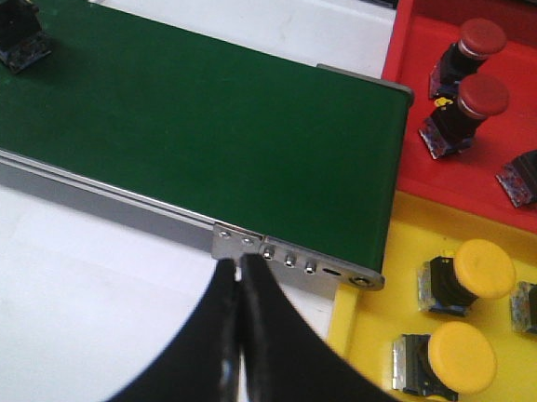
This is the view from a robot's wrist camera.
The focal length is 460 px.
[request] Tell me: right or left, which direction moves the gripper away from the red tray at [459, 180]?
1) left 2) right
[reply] 1
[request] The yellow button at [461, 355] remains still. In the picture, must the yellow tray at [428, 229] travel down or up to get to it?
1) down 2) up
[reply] 1
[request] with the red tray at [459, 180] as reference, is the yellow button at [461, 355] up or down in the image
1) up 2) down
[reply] 2
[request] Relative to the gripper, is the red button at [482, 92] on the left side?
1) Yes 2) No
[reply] 2
